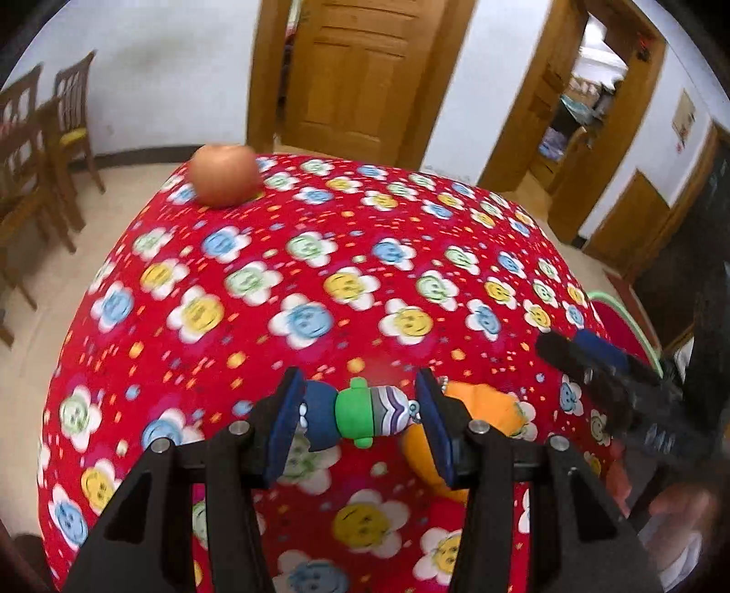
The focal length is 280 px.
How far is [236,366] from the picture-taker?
152 millimetres

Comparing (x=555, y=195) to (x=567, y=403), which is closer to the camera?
(x=567, y=403)

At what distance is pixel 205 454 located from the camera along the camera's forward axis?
0.210ft

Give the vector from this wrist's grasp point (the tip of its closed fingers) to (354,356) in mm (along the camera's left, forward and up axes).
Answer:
(4, 44, 0)

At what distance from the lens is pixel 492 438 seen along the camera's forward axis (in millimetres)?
67

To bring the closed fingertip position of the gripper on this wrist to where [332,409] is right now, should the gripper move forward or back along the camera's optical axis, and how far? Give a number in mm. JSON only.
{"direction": "back", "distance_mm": 25}

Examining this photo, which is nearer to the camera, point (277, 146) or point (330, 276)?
point (330, 276)

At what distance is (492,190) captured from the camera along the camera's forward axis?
6.057 feet

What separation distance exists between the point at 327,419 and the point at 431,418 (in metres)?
0.04

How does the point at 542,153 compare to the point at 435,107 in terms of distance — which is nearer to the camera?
the point at 435,107

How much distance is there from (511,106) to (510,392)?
1.55m

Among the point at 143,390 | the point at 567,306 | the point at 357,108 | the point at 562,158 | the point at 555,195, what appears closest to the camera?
the point at 143,390

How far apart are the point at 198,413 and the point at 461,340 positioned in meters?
0.18

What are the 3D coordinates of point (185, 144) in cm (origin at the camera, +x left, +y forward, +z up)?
(105.8, 124.8, 94.6)

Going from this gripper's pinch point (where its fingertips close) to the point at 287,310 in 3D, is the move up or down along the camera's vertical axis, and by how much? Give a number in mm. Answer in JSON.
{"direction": "up", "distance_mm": 29}

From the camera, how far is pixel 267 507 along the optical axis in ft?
0.35

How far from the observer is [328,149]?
5.242 feet

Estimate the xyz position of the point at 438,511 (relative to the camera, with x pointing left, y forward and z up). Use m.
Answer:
(-0.043, 0.119, -0.116)

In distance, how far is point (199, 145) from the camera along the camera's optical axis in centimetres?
126.6

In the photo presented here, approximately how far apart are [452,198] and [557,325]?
21.9cm

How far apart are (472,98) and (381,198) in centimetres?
129.2

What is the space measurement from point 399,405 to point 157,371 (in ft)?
0.47

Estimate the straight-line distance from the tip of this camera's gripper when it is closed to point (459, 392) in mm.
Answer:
67

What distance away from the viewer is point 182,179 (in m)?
0.27

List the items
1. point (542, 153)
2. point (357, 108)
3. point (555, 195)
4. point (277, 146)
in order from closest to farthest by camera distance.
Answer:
point (357, 108) < point (277, 146) < point (555, 195) < point (542, 153)

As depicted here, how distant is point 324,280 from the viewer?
0.21 metres

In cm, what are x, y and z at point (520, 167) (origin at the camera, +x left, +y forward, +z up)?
(-130.1, 184.0, 110.4)
